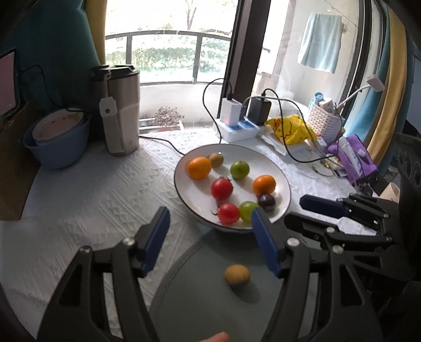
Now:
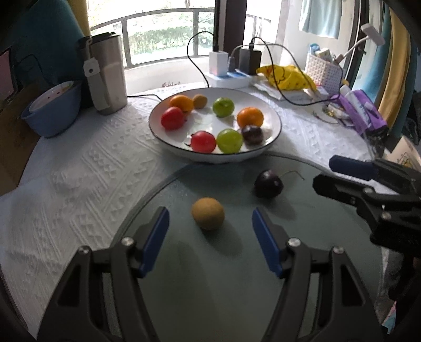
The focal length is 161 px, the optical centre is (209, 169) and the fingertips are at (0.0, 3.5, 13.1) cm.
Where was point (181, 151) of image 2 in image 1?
[210, 222]
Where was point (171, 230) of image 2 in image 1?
[206, 290]
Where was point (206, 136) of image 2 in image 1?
[231, 208]
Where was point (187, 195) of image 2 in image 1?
[216, 259]
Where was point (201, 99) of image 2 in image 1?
[219, 159]
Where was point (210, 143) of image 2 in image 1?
[235, 216]
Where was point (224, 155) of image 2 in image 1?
[246, 227]
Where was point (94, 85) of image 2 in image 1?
[109, 126]
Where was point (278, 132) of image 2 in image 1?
[289, 201]
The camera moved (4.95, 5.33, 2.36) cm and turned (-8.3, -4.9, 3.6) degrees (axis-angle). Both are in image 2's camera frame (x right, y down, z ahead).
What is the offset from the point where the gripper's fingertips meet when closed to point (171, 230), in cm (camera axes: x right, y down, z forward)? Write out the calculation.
In image 1: (206, 290)
Lens distortion: large, but it has little effect on this depth
Corrected for the turn = (206, 290) rotated by (8.3, 4.9, -3.6) degrees = (226, 257)
Parallax in x = 226 - 171 = 55 px
Pixels from centre = 226 - 209 = 17 px
Depth = (focal length * move right - pixels from centre * move ahead) / parallax = (161 * 4.95 - 17 * 2.36) / 55 = (796.95 - 40.12) / 55 = 756.83 / 55 = 13.8 cm
Right of the camera ≈ -3.5 cm
Down from the camera ≈ 5.6 cm
From the fingertips = (right, down, depth) - fingertips = (-3.5, 5.6, 13.8) - (0.0, 3.5, 13.1) = (-3.5, 2.1, 0.7) cm
Would the fingertips close on that exact spot? no
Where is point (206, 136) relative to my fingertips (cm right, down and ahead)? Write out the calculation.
In image 1: (231, 208)
Lens distortion: small
Corrected for the turn = (231, 208) rotated by (8.3, 4.9, -3.6) degrees = (246, 183)
Parallax in y = 183 - 136 = 47 px
Pixels from centre = 183 - 169 = 14 px
Depth = (focal length * move down - pixels from centre * move ahead) / parallax = (161 * 5.33 - 14 * 2.36) / 47 = (858.13 - 33.04) / 47 = 825.09 / 47 = 17.6 cm
Right of the camera = (x - centre x) * depth / focal length = (206 - 209) * 17.6 / 161 = -0.3 cm
Down from the camera = (y - centre y) * depth / focal length = (136 - 169) * 17.6 / 161 = -3.6 cm
From the fingertips = (right, down, depth) - fingertips = (-0.3, -3.6, 17.6) - (0.0, 3.5, 13.1) = (-0.3, -7.1, 4.5) cm
Would the fingertips close on that exact spot? no
